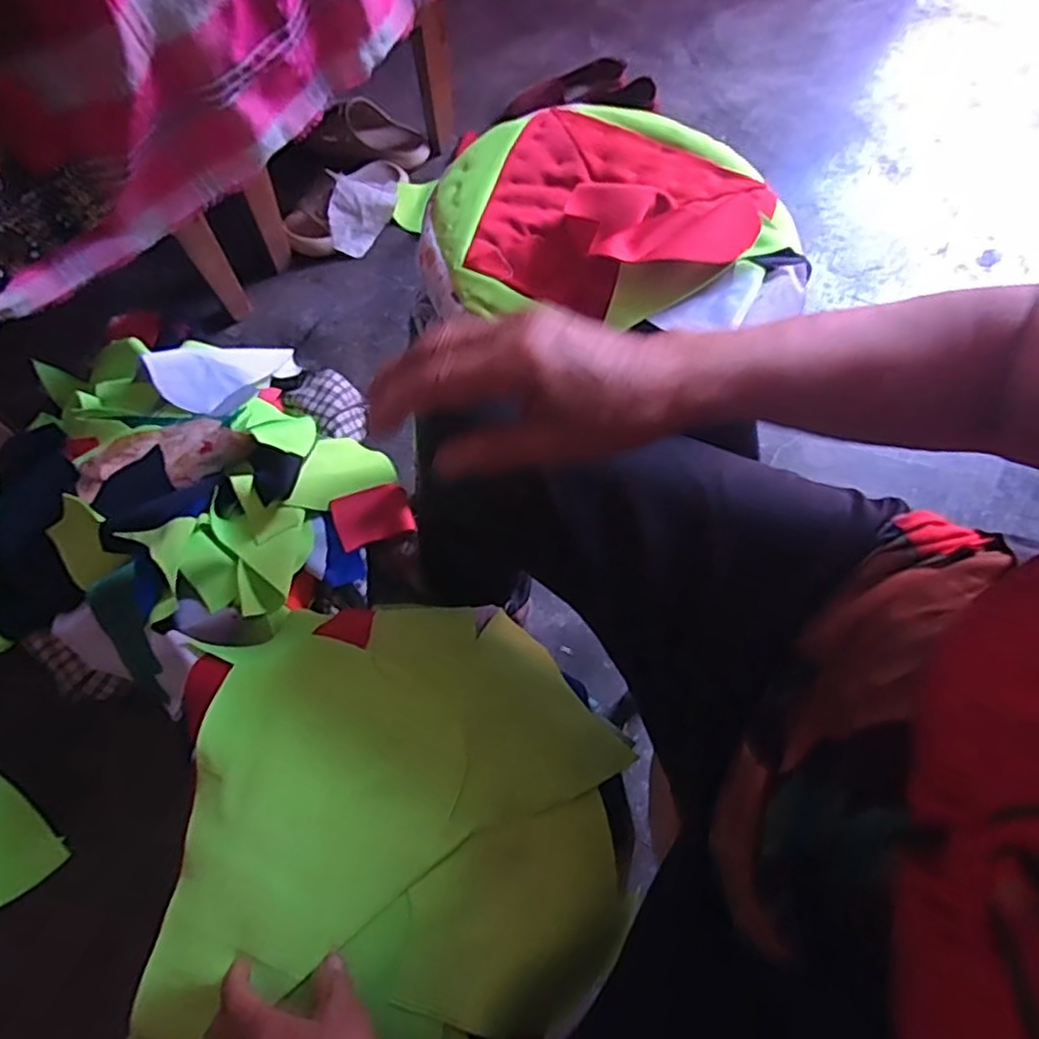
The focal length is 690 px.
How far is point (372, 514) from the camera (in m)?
0.807
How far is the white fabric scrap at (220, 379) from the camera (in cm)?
84.1
